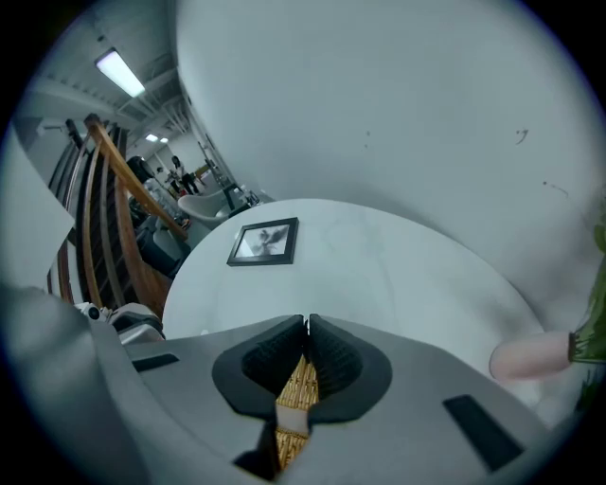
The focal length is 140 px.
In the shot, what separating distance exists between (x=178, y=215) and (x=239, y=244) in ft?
11.477

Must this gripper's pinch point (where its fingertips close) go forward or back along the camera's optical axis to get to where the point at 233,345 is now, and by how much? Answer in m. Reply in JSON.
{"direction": "back", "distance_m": 0.047}

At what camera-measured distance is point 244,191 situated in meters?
1.067

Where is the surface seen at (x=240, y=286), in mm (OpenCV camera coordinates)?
(-137, 89, 277)

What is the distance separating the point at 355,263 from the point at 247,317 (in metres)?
0.218

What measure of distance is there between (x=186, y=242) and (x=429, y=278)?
127.36 inches

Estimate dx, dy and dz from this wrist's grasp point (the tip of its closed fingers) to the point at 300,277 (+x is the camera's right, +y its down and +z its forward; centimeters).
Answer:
(-0.3, 0.8, 15.2)

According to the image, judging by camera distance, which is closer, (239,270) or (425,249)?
(425,249)

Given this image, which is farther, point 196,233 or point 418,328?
point 196,233

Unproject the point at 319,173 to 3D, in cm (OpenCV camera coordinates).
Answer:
(4.5, -23.2, 44.5)

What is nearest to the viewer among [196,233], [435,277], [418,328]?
[418,328]

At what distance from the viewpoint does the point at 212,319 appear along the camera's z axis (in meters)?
0.244

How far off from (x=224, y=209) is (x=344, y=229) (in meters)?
1.216

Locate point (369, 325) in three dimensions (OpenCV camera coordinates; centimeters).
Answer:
(9.3, 11.9, 18.2)

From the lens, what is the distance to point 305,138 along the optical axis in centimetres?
38.2

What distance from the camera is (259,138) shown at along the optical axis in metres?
0.606

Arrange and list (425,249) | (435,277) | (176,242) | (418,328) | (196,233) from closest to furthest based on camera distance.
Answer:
(418,328) → (435,277) → (425,249) → (176,242) → (196,233)

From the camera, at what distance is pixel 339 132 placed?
0.926 feet

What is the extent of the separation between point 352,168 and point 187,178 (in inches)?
211.72

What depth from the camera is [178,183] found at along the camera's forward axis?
3405 millimetres

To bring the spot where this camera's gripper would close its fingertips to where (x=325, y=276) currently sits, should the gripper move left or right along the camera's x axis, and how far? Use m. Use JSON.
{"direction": "right", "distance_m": 0.041}

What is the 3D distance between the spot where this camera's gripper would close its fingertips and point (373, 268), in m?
0.177

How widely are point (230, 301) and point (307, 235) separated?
21.4 centimetres

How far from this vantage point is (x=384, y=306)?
0.630 feet

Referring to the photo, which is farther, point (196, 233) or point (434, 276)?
point (196, 233)

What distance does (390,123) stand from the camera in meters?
0.189

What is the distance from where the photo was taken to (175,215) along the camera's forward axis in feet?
8.038
